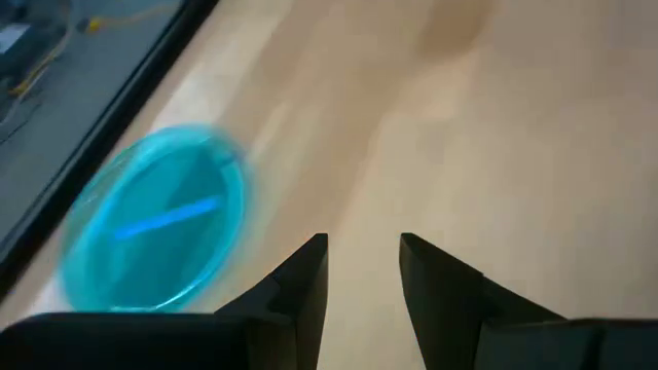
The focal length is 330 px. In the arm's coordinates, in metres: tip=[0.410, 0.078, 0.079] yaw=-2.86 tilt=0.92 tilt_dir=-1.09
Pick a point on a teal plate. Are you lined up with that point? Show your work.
Teal plate: at (154, 231)
Spot straight below the gripper: (393, 303)
Offset right in the picture ~ -0.177 m
Offset up in the picture ~ 0.064 m
Picture right, in the arm's axes = (cos(yaw), sin(yaw)) = (cos(-2.86), sin(-2.86)) = (-0.961, -0.278)
Picture up, in the arm's axes = (-sin(yaw), cos(yaw)) = (0.278, -0.961)
Move = offset right * picture right + offset up * picture up = -0.177 * (-0.961, -0.278) + 0.064 * (0.278, -0.961) = (0.188, -0.012) m
New position = tip + move = (0.410, 0.078) + (0.188, -0.012) = (0.598, 0.066) m
Distance to move = sqrt(0.188**2 + (-0.012)**2) = 0.188 m
Lined up (within 0.02 m)? 0.188 >= 0.02, so no
